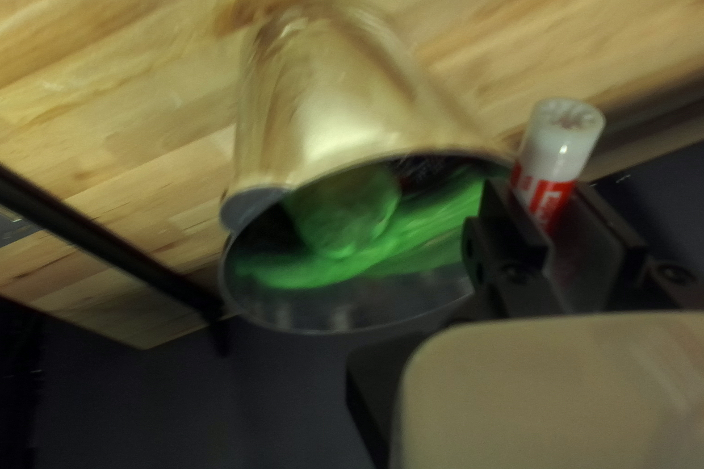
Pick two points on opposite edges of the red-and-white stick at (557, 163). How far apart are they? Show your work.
Real span: about 1.7 cm
Edge pixels: (520, 144), (579, 175)
Apparent span = sqrt((579 - 520)^2 + (175 - 144)^2) = 67 px
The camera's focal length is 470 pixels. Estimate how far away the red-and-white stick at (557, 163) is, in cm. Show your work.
Distance = focal length * real span / apparent span = 470 * 1.7 / 67 = 11.9 cm
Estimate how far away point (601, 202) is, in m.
0.13
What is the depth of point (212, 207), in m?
0.46
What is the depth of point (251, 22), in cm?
31.5
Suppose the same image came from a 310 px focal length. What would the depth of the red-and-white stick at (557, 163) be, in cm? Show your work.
Distance = focal length * real span / apparent span = 310 * 1.7 / 67 = 7.9 cm
